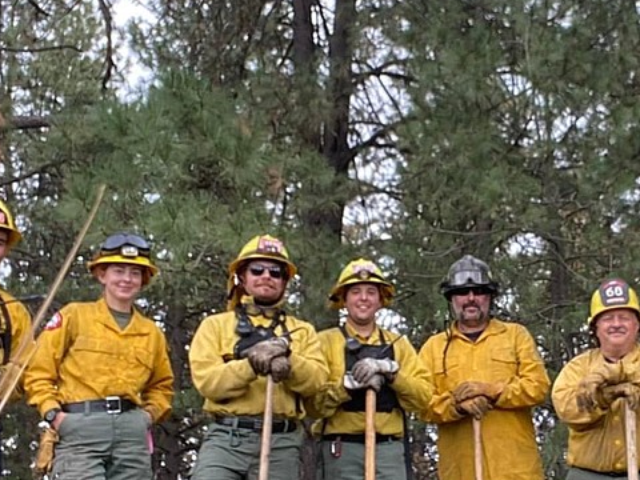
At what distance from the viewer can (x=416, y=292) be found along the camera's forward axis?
34.0 feet

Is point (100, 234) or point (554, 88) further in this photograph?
point (554, 88)

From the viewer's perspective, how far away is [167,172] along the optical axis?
8246 mm

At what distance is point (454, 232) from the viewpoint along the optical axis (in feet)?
33.5

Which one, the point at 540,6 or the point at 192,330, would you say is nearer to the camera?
the point at 540,6

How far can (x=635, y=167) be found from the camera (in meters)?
10.7

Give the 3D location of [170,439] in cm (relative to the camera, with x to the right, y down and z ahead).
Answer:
(-132, 177, 1328)

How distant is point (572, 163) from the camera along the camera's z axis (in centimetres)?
1038

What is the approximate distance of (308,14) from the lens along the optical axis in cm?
1146

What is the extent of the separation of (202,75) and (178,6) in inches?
45.0

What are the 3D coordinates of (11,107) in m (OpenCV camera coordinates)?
(-1.85, -0.80, 9.24)

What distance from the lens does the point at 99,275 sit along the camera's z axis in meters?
7.11

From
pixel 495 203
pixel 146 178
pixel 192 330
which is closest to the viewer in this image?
pixel 146 178

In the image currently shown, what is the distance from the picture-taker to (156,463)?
13.1 meters

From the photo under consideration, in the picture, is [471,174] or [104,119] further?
[471,174]

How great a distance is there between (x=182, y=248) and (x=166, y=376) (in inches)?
31.6

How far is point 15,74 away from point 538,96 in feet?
18.9

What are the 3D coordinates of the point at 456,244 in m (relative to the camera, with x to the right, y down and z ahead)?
(0.96, 0.03, 10.36)

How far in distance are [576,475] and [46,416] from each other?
2507 mm

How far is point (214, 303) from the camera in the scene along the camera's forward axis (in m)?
10.9

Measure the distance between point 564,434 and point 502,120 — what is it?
7.39 ft

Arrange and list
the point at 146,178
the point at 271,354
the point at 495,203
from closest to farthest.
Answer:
the point at 271,354
the point at 146,178
the point at 495,203

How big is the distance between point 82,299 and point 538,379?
5.01 m
